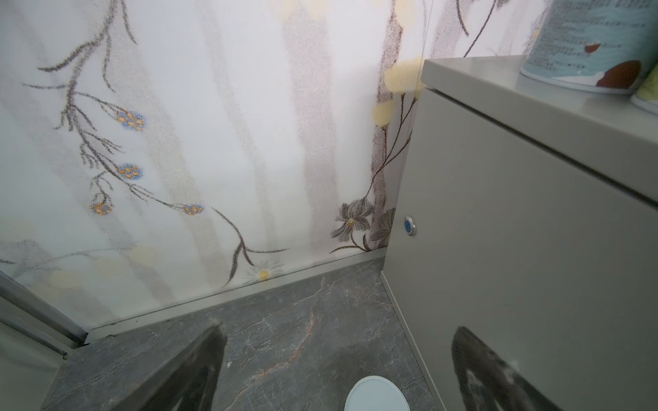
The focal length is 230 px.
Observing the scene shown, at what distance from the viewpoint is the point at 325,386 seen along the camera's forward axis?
1.053 ft

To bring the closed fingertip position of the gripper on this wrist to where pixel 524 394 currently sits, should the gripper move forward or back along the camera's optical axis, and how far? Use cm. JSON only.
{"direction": "back", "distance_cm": 3.3}

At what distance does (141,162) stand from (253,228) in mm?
172

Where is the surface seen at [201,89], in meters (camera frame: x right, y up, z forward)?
(-0.155, 0.121, 0.262)

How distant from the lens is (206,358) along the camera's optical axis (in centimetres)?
8.3

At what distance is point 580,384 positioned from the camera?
0.138 metres

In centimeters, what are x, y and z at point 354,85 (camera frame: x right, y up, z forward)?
(2.6, 15.3, 31.9)

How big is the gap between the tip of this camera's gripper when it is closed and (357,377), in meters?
0.299

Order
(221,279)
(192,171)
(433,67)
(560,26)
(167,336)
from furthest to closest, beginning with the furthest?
(221,279) → (167,336) → (192,171) → (433,67) → (560,26)

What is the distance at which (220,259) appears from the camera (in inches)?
16.02

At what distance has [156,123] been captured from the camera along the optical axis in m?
0.266

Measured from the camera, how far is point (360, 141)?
0.371 m

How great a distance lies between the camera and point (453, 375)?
10.45 inches

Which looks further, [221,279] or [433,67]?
[221,279]

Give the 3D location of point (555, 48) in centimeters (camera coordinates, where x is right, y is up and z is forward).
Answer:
(14.8, 9.8, 15.6)

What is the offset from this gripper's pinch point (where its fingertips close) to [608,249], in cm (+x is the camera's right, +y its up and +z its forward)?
(13.8, 2.9, 2.2)

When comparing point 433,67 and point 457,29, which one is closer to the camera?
point 433,67

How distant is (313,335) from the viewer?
37.0 cm

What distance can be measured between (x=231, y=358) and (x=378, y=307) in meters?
0.246

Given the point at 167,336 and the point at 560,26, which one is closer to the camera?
the point at 560,26

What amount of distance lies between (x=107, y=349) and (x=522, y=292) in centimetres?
54.2

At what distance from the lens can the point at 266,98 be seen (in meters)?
0.291

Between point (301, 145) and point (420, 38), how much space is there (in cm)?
21.3

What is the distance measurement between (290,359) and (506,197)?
0.345 m

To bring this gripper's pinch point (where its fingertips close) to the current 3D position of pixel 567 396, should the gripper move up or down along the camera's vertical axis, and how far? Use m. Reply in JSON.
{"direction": "down", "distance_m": 0.066}

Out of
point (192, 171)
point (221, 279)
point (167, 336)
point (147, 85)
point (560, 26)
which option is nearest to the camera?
point (560, 26)

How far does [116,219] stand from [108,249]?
0.056 metres
